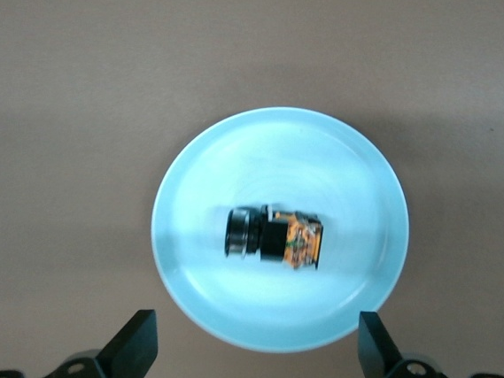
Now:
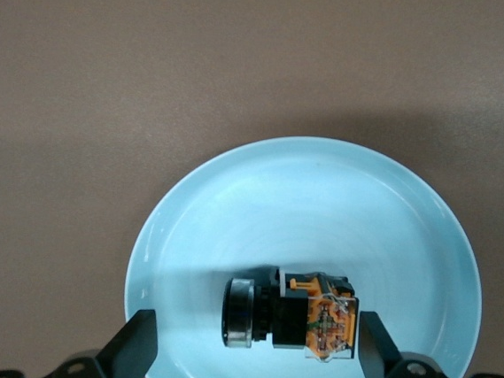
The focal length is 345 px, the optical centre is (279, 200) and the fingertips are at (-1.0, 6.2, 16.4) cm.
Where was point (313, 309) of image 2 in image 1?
[290, 232]
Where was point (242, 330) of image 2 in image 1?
[239, 245]
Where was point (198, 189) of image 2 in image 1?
[211, 142]
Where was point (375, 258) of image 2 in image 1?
[338, 202]
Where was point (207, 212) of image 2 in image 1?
[216, 160]
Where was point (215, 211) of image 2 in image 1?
[222, 160]
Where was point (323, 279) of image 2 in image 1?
[299, 214]
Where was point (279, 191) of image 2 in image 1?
[271, 148]
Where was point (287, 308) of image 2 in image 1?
[272, 230]
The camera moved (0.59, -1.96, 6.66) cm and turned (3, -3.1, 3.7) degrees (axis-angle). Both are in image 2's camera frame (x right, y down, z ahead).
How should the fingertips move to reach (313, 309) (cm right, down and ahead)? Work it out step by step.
In image 1: (290, 232)
Lens distortion: small
With the camera's turn undone = (290, 232) rotated by (-3, 3.1, -3.7) degrees = (312, 249)
Disparity in y = 249 - 309 = -60 px
Pixels from centre = 249 - 200 = 49 px
Depth = (focal length * move down - pixels from centre * move ahead) / disparity = (345 * (-1.96) - 49 * 6.66) / (-60) = (-676.2 - 326.34) / (-60) = -1002.54 / (-60) = 16.7 cm
Right of the camera = (x - centre x) * depth / focal length = (313 - 279) * 16.7 / 345 = 1.6 cm
Down from the camera = (y - centre y) * depth / focal length = (309 - 200) * 16.7 / 345 = 5.3 cm
Offset = (right, down, depth) - fingertips = (1.6, 5.3, 16.7) - (-1.0, 6.2, 16.4) = (2.6, -0.9, 0.3) cm
Would the fingertips close on that exact spot? maybe
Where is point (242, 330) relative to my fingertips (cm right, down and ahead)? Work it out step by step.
In image 1: (239, 245)
Lens distortion: small
With the camera's turn undone = (239, 245) rotated by (-3, 3.1, -3.7) degrees = (261, 265)
Disparity in y = 265 - 330 = -65 px
Pixels from centre = 265 - 200 = 65 px
Depth = (focal length * move down - pixels from centre * move ahead) / disparity = (345 * (-1.96) - 65 * 6.66) / (-65) = (-676.2 - 432.9) / (-65) = -1109.1 / (-65) = 17.1 cm
Right of the camera = (x - centre x) * depth / focal length = (242 - 279) * 17.1 / 345 = -1.8 cm
Down from the camera = (y - centre y) * depth / focal length = (330 - 200) * 17.1 / 345 = 6.4 cm
Offset = (right, down, depth) - fingertips = (-1.8, 6.4, 17.1) - (-1.0, 6.2, 16.4) = (-0.8, 0.2, 0.7) cm
Would the fingertips close on that exact spot? maybe
